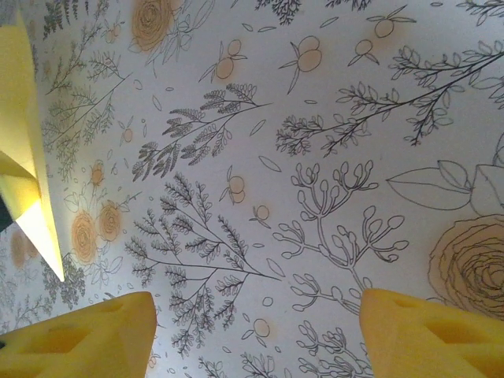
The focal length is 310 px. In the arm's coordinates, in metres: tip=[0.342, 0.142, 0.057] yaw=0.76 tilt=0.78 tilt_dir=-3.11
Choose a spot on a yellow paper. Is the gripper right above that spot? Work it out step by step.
Yellow paper: pixel (21, 189)
Going straight down, the gripper lands at: (319, 276)
Offset right in the image ≈ -0.210 m
Offset up in the image ≈ 0.044 m
Image right, in the arm's axes = (cos(yaw), sin(yaw)) = (cos(0.76), sin(0.76)) = (0.725, 0.689)
Image up, in the arm's axes = (-sin(yaw), cos(yaw)) = (-0.689, 0.725)
Move = offset right · image right + offset up · image up = -0.210 · (0.725, 0.689) + 0.044 · (-0.689, 0.725) = (-0.183, -0.113) m
Goal = tip + move = (0.342, 0.142) + (-0.183, -0.113) = (0.159, 0.029) m
Distance to move = √((-0.183)² + (-0.113)²) = 0.215 m
Lined up (within 0.02 m)? 0.215 ≥ 0.02, so no
